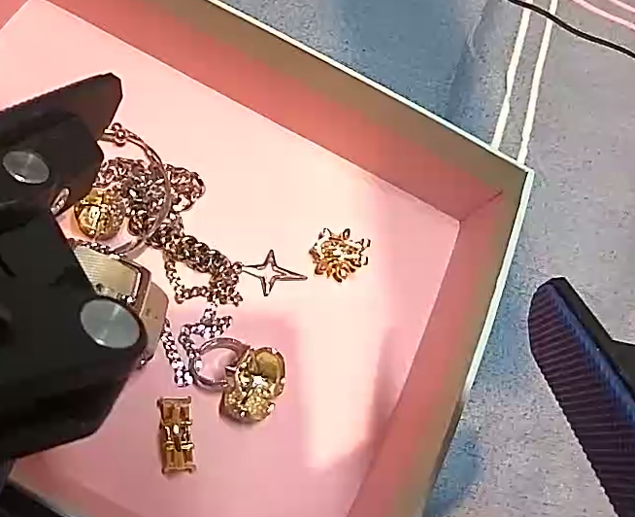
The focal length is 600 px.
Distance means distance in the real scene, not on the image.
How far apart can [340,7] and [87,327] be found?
21.3 centimetres

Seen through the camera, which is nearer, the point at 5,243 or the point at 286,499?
the point at 5,243

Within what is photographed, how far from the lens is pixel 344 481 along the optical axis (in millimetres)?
192

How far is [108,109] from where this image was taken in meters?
0.113

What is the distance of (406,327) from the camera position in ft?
0.697

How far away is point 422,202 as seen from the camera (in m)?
0.227

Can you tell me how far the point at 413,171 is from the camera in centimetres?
21.2

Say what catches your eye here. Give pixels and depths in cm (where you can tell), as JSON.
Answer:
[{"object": "open box", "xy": [281, 43], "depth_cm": 17.7}, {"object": "silver chain", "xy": [193, 257]}, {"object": "gold brooch", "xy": [341, 254], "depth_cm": 21.1}, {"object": "gold ring", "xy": [253, 383]}, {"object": "star pendant", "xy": [271, 273], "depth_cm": 20.5}, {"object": "gold clasp", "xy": [176, 436], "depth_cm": 18.0}]

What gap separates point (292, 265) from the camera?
0.208m

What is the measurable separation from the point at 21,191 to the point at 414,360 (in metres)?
0.161

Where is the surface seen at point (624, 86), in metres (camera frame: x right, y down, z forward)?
(0.157, -0.079, 0.266)

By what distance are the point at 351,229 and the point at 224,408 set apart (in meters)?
0.078

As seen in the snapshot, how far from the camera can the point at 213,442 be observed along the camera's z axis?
18.5cm

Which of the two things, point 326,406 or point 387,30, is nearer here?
point 326,406

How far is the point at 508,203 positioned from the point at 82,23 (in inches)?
6.79

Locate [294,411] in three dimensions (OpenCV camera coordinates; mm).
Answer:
(-7, 51, 195)

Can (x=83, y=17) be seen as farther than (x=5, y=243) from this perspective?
Yes

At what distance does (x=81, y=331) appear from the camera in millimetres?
65
